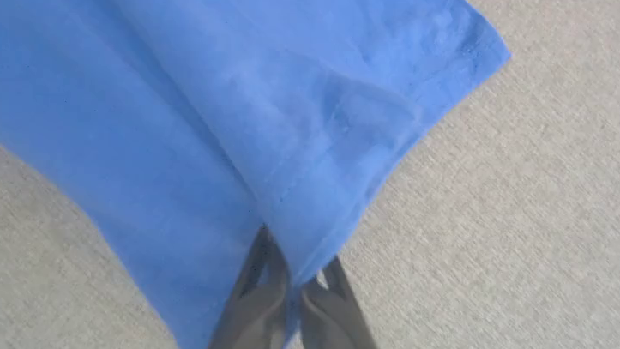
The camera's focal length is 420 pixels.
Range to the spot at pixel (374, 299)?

0.196 m.

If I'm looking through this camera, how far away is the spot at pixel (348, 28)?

0.206 m.

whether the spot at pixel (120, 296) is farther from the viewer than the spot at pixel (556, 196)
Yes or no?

No.

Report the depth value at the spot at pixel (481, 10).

0.249 m.

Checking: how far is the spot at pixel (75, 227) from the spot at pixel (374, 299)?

0.138 m.

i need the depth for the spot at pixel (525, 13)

0.257 m.

